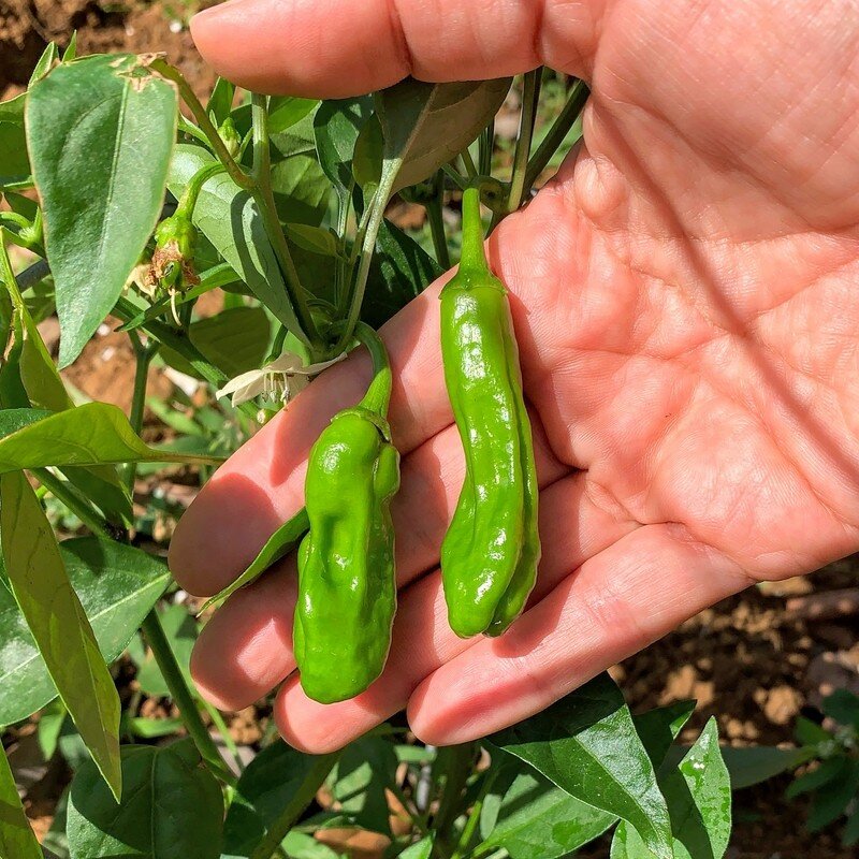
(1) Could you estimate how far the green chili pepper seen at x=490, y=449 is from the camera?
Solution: 29 centimetres.
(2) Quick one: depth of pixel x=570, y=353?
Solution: 30 centimetres.
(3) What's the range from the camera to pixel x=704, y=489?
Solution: 30 centimetres.
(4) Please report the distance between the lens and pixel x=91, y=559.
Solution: 28 centimetres.
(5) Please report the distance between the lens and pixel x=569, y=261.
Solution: 30 centimetres.
